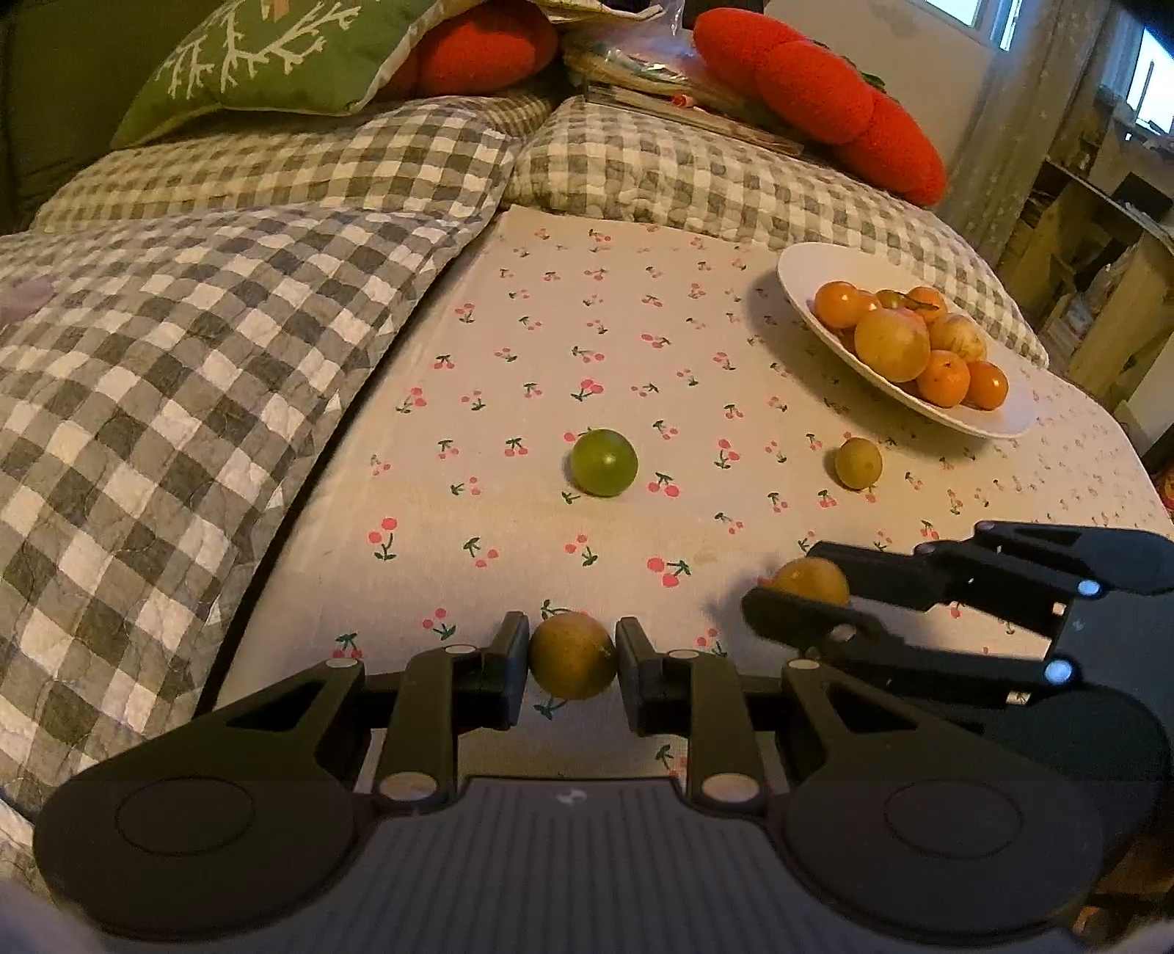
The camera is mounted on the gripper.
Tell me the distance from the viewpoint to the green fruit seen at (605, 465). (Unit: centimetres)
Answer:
Estimated at 21.9 centimeters.
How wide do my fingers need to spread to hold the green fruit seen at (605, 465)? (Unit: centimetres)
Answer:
Something like 2.8 centimeters.
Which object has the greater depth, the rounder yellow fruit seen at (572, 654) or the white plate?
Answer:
The white plate, by depth.
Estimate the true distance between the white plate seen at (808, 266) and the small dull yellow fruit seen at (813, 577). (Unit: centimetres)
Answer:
Straight line: 27.7 centimeters.
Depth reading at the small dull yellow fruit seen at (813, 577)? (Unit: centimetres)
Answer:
16.7 centimeters.
